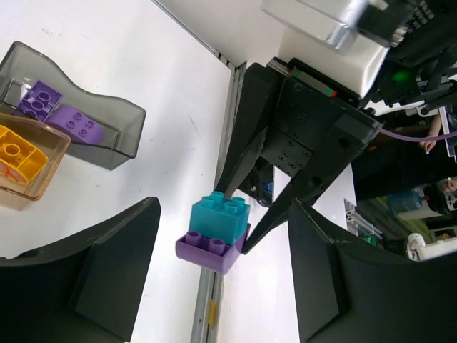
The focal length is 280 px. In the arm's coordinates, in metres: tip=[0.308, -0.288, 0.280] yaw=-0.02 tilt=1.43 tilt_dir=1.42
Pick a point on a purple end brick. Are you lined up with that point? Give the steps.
Purple end brick: at (198, 255)
Going straight down, the gripper lands at: (70, 267)
Offset right in the picture: about 0.012 m
Offset up in the picture: about -0.020 m (as if seen from straight overhead; perspective puts the point's pixel above the landing spot)
Picture right, in the arm's axes = (cos(yaw), sin(yaw)) = (cos(-0.02), sin(-0.02)) = (1.000, -0.020)
Picture up, in the arm's axes = (-sin(yaw), cos(yaw)) = (0.020, 1.000)
Move = offset right * picture right + offset up * picture up = 0.012 * (1.000, -0.020) + (-0.020) * (0.020, 1.000) = (0.012, -0.020) m
Target = tip + move = (0.308, -0.288) + (0.012, -0.020) = (0.320, -0.308) m
Distance to move = sqrt(0.012^2 + (-0.020)^2) = 0.023 m
Lined up (within 0.02 m)? 0.023 >= 0.02, so no
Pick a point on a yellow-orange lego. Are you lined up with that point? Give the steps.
Yellow-orange lego: at (23, 160)
Going straight down, the gripper lands at: (70, 267)
Offset right in the picture: about -0.083 m
Offset up in the picture: about 0.090 m
Picture right, in the arm's axes = (cos(yaw), sin(yaw)) = (cos(-0.02), sin(-0.02)) = (1.000, -0.020)
Picture up, in the arm's axes = (-sin(yaw), cos(yaw)) = (0.020, 1.000)
Move = offset right * picture right + offset up * picture up = -0.083 * (1.000, -0.020) + 0.090 * (0.020, 1.000) = (-0.081, 0.092) m
Target = tip + move = (0.308, -0.288) + (-0.081, 0.092) = (0.227, -0.196) m
Distance to move = sqrt((-0.081)^2 + 0.092^2) = 0.123 m
Lined up (within 0.02 m)? 0.123 >= 0.02, so no
